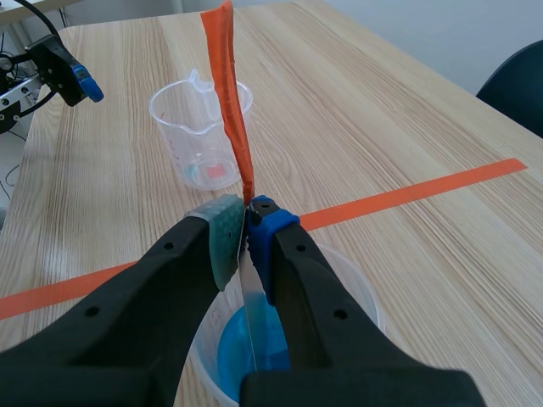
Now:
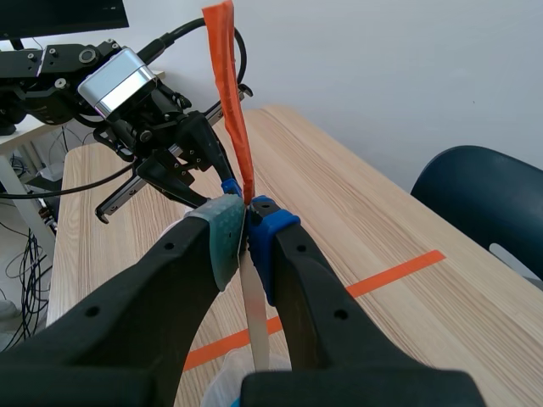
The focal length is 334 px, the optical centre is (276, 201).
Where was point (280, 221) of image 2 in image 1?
on the gripper
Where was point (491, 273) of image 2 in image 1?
out of view
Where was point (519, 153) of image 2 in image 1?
out of view
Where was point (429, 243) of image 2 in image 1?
[505, 151]
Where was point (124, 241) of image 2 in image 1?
[115, 121]
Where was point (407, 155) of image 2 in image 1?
[457, 78]
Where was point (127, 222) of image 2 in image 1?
[121, 102]
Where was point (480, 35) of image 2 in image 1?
out of view
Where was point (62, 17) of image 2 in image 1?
out of view
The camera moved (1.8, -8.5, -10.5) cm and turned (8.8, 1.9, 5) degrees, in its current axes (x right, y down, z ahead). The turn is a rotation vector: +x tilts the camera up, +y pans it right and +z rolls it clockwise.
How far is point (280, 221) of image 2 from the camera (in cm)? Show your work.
Same point in image 1: it moves with the camera, so can't triangulate
Depth ≈ 10.3 cm
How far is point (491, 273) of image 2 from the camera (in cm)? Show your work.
Same point in image 1: out of view, so can't triangulate
Depth ≈ 45.0 cm
